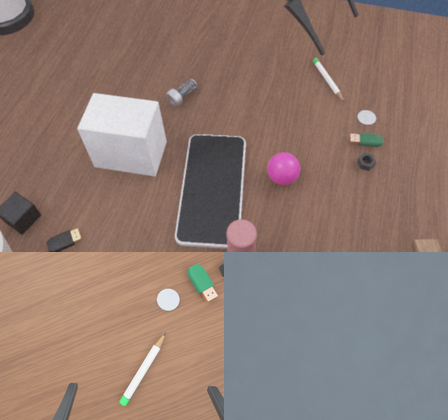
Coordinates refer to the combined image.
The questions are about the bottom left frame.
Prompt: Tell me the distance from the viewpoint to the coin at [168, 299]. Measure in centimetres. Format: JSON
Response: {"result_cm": 20}

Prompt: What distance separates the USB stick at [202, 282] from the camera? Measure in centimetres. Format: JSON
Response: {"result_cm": 19}

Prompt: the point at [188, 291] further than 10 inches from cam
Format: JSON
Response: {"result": false}

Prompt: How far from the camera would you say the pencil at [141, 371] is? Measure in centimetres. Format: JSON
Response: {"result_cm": 20}

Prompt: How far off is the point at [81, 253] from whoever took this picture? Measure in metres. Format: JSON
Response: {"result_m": 0.22}

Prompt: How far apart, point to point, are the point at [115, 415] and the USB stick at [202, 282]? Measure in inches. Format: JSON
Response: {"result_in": 7}

